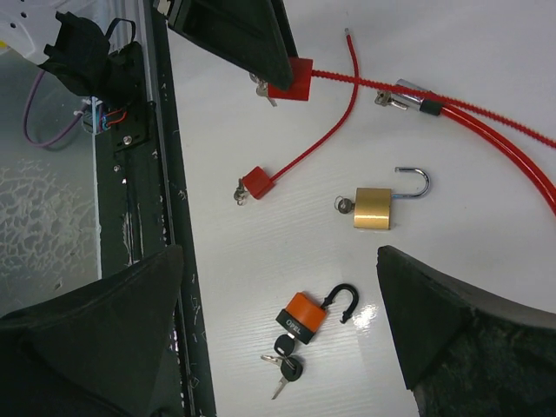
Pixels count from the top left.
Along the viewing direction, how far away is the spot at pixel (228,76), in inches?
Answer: approx. 20.4 inches
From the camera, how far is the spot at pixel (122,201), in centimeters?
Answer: approx. 53.0 centimeters
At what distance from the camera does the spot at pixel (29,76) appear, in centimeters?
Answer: approx. 68.9 centimeters
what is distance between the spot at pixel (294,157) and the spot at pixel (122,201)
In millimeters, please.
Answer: approx. 283 millimeters
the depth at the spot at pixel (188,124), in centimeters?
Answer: approx. 52.4 centimeters
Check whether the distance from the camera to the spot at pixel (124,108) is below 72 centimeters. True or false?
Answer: true
